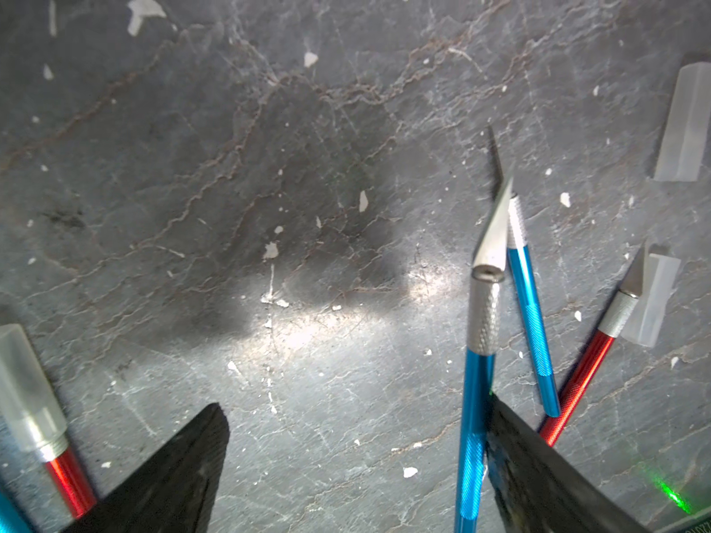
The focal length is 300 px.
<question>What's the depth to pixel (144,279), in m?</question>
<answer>0.102 meters, roughly.</answer>
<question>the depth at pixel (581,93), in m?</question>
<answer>About 0.107 meters from the camera.</answer>
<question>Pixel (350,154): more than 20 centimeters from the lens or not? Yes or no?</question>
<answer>no</answer>
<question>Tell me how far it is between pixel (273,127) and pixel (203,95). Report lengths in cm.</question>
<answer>Best guess: 2.1 centimeters.</answer>
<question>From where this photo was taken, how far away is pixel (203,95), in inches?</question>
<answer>Looks like 3.5 inches.</answer>
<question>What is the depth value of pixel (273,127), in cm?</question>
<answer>Roughly 9.4 centimeters.</answer>
